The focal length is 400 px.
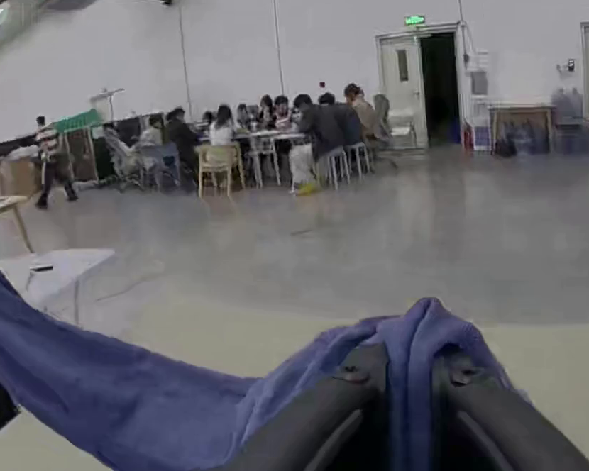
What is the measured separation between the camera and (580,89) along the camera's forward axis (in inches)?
201.54

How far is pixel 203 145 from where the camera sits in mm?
5715

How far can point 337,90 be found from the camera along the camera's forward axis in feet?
23.37

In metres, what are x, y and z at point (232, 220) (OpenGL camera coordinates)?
(-0.684, 0.149, -4.443)

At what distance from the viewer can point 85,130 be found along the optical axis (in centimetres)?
766.6

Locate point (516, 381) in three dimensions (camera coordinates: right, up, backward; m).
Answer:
(0.515, -0.375, -0.843)

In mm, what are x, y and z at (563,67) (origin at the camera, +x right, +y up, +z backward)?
(4286, 2743, -5137)

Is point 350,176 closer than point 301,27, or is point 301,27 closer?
point 350,176

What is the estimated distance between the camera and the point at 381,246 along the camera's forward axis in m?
3.20

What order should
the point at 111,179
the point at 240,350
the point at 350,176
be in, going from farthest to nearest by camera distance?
1. the point at 111,179
2. the point at 350,176
3. the point at 240,350

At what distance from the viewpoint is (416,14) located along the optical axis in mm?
5960

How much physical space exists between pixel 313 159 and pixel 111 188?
15.466 ft

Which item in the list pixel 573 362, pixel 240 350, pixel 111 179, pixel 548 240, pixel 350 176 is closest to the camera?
pixel 573 362

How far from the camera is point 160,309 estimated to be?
158.6 centimetres

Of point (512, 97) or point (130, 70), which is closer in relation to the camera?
point (512, 97)

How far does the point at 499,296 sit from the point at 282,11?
690.3 centimetres

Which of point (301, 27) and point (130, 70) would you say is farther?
point (130, 70)

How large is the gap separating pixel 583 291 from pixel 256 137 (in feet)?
15.23

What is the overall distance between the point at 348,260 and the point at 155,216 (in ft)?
10.12

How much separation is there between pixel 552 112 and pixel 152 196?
21.139 feet

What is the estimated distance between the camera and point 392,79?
6651mm

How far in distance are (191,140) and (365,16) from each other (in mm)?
3699

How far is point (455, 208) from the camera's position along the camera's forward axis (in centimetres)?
374.3
